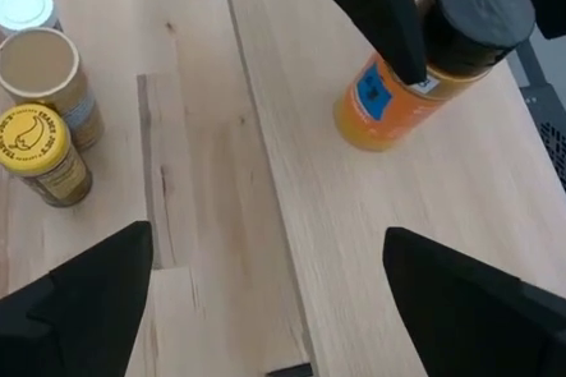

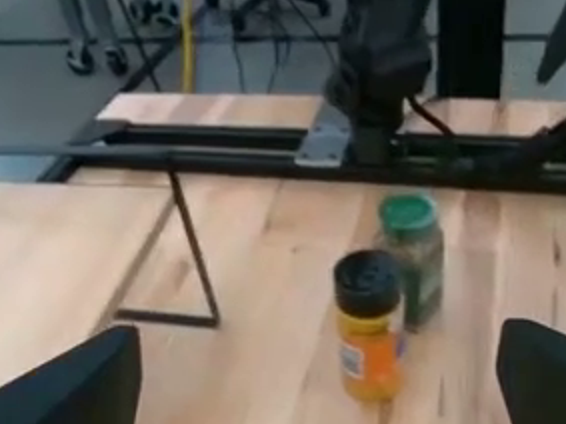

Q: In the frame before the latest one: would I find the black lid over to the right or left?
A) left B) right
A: B
